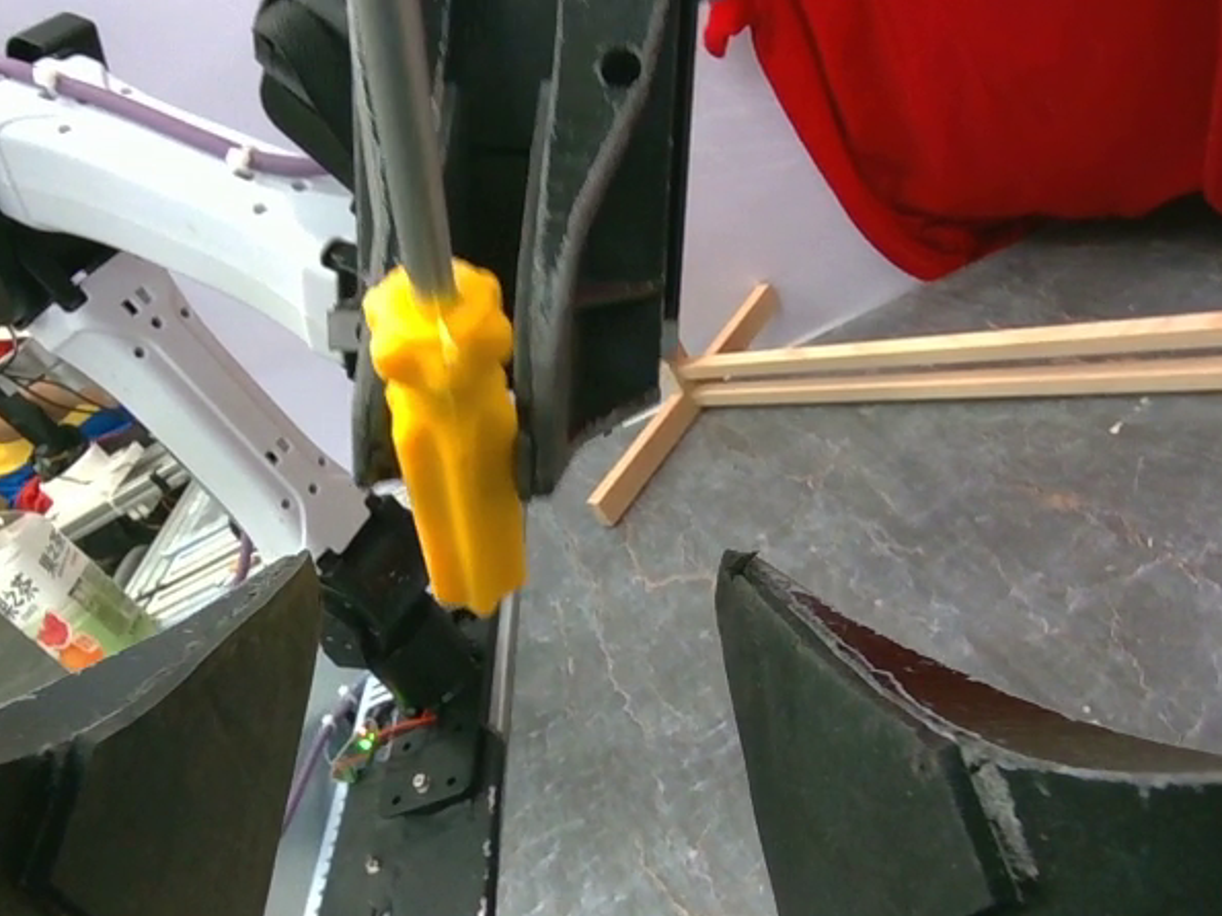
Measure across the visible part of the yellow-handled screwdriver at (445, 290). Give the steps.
Actual size ≈ 1.6 cm
Endpoints: (363, 307), (496, 281)
Size in pixels = √((496 − 363)² + (307 − 281)²) = 136 px
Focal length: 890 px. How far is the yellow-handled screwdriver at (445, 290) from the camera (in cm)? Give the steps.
Distance = focal length × actual size / size in pixels = 890 × 1.6 / 136 = 10.5 cm
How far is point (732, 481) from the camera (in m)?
0.615
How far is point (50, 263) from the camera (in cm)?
41.5
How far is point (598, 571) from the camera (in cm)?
61.7
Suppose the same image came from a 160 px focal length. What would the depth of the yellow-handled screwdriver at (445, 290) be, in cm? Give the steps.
Distance = focal length × actual size / size in pixels = 160 × 1.6 / 136 = 1.9 cm
